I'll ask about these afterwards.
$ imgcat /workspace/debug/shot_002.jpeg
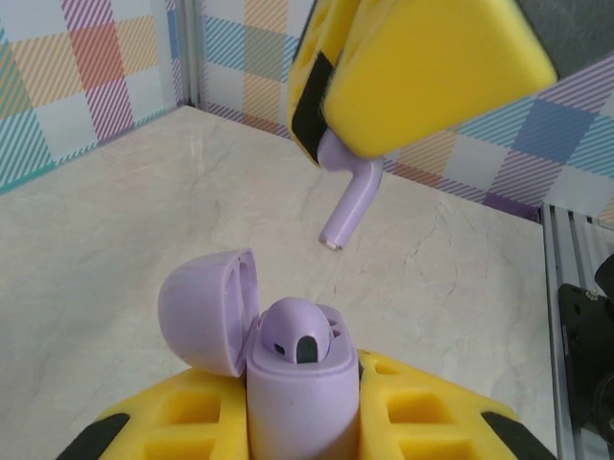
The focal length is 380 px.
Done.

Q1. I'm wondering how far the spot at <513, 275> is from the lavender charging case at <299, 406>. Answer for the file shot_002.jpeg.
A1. Around 53.4 cm.

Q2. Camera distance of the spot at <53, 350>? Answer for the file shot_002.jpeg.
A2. Around 35.1 cm.

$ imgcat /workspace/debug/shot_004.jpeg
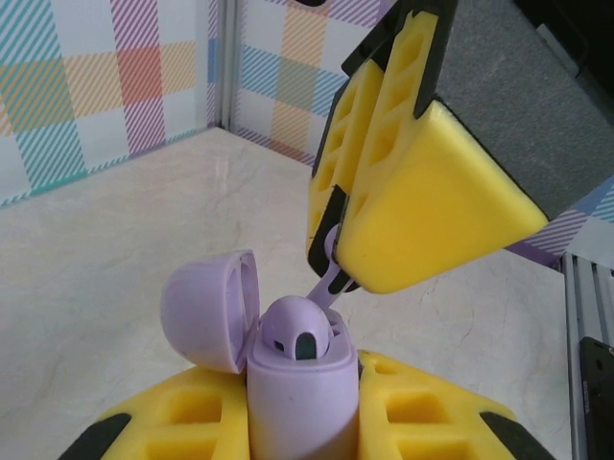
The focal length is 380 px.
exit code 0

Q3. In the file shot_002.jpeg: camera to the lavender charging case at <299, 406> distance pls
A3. Around 5.8 cm.

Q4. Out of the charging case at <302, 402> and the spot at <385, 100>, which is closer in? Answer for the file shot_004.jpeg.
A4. The charging case at <302, 402>.

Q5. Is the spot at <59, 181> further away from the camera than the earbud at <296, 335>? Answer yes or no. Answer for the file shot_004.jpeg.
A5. Yes.

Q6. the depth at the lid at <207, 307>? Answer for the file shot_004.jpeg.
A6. Around 6.0 cm.

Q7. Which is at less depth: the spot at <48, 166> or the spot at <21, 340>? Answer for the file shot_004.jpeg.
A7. The spot at <21, 340>.

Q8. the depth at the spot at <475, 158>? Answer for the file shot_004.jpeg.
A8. Around 6.9 cm.

